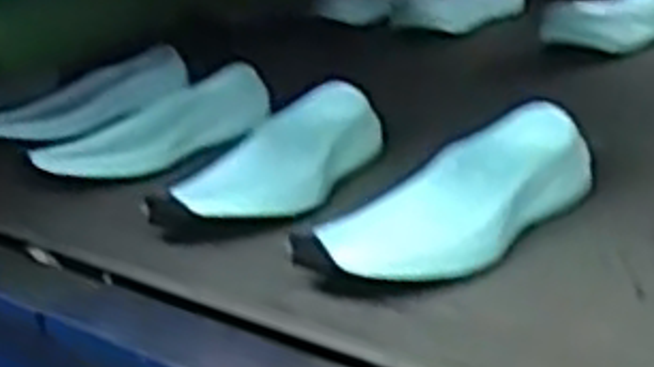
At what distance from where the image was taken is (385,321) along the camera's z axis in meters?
0.61

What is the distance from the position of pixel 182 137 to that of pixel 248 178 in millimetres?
187

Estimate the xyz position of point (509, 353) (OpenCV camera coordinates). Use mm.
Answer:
(78, 73, 553)

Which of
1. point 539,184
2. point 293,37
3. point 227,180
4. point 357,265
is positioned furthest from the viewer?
point 293,37

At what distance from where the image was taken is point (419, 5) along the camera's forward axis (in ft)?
4.12

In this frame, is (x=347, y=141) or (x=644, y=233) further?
(x=347, y=141)

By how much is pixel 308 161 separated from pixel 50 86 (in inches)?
17.85

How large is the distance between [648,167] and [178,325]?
29.8 cm

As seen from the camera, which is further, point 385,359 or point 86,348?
point 86,348

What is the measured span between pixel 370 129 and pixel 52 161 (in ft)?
0.75

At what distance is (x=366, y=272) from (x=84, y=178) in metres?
0.35

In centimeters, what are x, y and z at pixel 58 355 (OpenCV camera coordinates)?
(-14.0, 9.0, 69.4)

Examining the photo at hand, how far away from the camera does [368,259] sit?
0.63 meters

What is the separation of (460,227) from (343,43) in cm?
50.0

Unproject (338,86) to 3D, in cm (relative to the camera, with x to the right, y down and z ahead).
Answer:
(0.8, -6.6, 89.2)

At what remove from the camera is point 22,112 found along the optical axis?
3.827ft

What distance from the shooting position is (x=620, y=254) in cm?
64.0

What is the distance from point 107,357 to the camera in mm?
655

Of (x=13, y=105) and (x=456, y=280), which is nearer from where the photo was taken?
(x=456, y=280)

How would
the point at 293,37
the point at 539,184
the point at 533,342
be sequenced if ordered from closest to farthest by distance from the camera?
the point at 533,342, the point at 539,184, the point at 293,37

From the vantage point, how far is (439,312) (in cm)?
61.3

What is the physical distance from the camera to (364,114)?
0.89 m

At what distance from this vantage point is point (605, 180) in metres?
0.75
